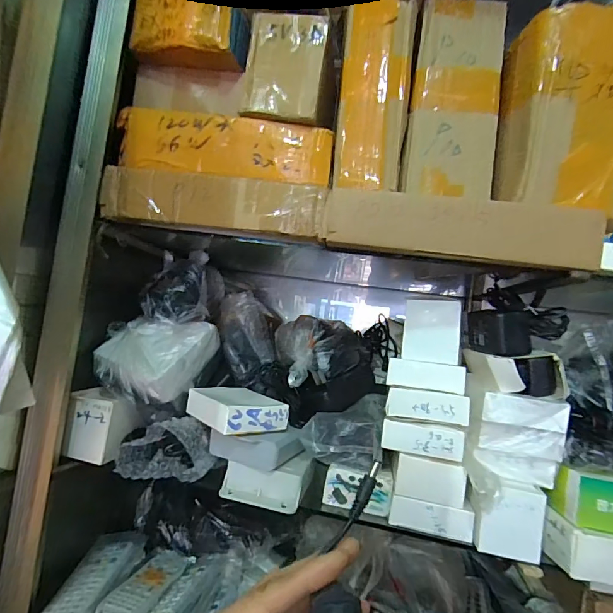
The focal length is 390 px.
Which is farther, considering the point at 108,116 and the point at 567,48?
the point at 108,116

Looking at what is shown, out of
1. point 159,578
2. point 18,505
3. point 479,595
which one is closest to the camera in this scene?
point 18,505

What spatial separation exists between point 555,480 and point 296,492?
256mm

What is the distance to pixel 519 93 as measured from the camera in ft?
1.271

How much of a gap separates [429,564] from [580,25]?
643 millimetres

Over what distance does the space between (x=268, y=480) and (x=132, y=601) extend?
198 millimetres

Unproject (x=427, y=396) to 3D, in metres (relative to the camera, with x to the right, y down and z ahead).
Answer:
(0.122, 0.092, 0.398)

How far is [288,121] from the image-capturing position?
1.305 feet

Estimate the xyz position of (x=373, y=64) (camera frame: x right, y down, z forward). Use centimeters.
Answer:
(7.0, -25.3, 40.7)

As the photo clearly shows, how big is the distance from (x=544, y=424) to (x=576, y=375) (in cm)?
9.6

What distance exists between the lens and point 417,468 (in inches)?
15.44

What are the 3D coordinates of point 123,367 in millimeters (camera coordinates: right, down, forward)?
(-211, 71, 446)

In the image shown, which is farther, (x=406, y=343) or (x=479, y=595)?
(x=479, y=595)

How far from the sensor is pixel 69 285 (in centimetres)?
40.3

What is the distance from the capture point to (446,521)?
0.384 metres

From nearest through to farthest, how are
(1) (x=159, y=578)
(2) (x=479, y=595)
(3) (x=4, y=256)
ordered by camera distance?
(3) (x=4, y=256)
(1) (x=159, y=578)
(2) (x=479, y=595)

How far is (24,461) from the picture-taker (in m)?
0.398

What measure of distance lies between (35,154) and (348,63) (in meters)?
0.332

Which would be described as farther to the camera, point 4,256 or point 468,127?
point 468,127

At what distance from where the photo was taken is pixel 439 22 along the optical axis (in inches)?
16.76

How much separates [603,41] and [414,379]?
0.359m

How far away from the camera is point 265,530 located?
1.843ft

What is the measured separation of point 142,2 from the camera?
42.2cm
